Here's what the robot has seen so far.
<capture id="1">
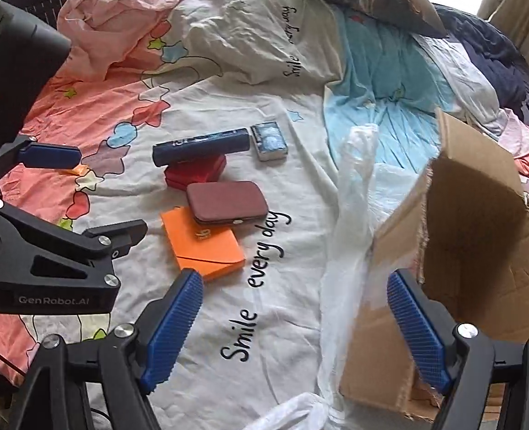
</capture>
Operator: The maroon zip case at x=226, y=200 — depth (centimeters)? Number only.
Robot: 35.4
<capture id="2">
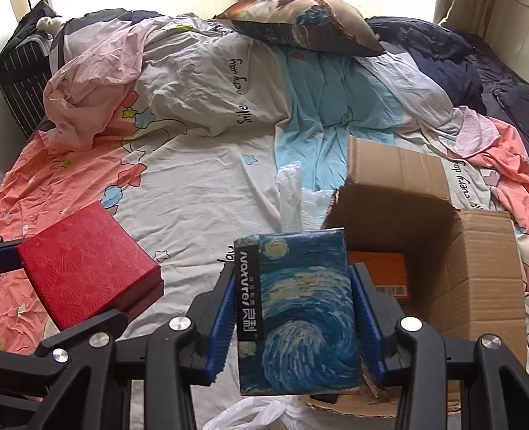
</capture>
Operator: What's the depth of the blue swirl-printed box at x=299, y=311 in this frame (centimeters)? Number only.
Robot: 9.7
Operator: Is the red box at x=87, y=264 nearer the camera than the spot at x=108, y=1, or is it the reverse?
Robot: red box at x=87, y=264
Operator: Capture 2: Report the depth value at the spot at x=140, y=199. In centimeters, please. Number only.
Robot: 53.8
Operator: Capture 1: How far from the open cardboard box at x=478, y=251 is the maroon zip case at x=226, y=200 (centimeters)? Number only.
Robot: 36.0
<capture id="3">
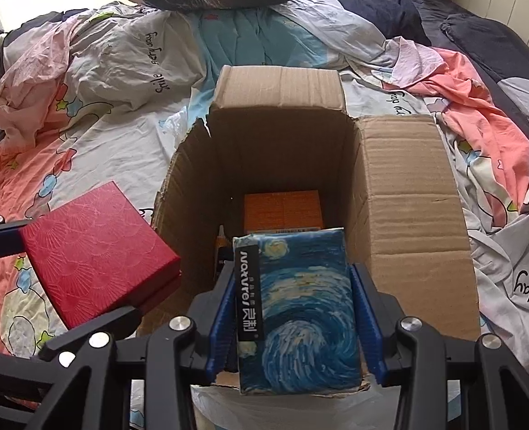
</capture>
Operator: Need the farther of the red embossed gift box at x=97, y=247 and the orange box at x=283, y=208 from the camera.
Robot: orange box
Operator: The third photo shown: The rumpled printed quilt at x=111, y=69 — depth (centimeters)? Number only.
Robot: 51.6
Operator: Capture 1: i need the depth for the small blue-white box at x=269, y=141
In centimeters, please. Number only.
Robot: 42.2
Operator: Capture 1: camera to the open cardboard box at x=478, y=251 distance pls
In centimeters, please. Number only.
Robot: 31.6
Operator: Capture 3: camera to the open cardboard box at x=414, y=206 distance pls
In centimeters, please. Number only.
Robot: 19.4
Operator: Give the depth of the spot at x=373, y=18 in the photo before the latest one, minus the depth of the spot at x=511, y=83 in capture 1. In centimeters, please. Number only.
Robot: 27.1
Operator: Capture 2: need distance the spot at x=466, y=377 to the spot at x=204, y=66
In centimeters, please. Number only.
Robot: 67.4
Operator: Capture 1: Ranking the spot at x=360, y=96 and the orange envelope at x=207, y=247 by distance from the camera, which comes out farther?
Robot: spot at x=360, y=96
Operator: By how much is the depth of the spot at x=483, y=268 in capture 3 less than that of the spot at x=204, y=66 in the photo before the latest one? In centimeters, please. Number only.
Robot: 27.2
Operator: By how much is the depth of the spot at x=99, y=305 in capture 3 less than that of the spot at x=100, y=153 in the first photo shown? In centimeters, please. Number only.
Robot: 32.2
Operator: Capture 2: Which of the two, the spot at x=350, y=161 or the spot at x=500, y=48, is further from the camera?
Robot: spot at x=500, y=48
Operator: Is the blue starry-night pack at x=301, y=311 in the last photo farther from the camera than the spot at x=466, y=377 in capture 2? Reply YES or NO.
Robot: YES
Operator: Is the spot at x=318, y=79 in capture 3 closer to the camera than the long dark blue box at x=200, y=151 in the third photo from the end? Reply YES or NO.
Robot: YES
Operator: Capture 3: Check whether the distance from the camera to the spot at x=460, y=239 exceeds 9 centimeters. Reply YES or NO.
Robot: YES
